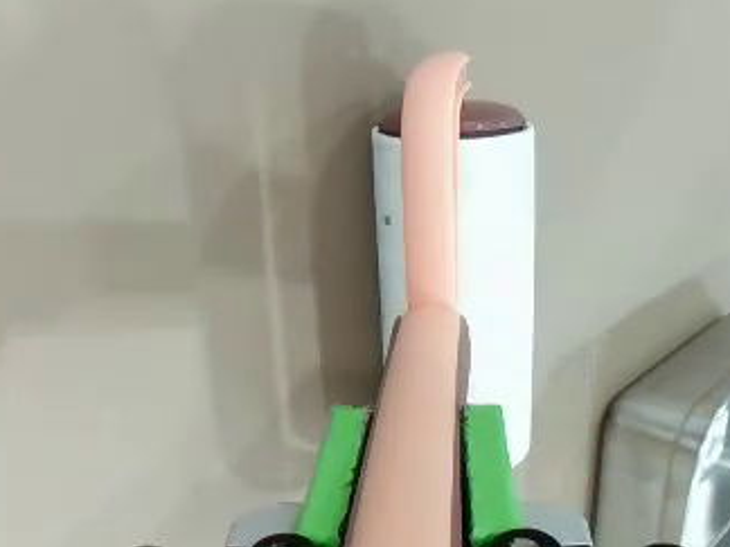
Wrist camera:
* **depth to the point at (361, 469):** 0.13 meters
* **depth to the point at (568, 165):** 0.31 meters
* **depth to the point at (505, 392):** 0.22 meters
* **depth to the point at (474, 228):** 0.20 meters
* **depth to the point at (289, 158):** 0.21 meters
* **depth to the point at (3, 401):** 0.17 meters
